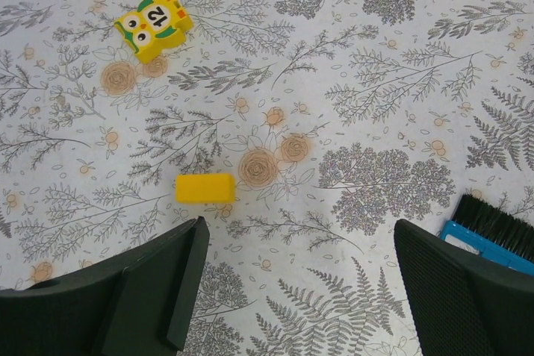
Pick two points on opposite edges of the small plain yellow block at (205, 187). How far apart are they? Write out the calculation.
Actual size ~ 2.7 cm
Endpoints: (205, 174), (205, 203)
Apparent size = 203 - 174 = 29 px
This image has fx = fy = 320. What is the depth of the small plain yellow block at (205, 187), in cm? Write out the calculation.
Depth = focal length * actual size / apparent size = 320 * 2.7 / 29 = 29.8 cm
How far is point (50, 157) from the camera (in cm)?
32.9
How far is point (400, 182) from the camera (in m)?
0.313
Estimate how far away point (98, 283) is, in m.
0.072
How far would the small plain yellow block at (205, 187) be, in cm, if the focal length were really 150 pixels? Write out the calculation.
Depth = focal length * actual size / apparent size = 150 * 2.7 / 29 = 14.0 cm
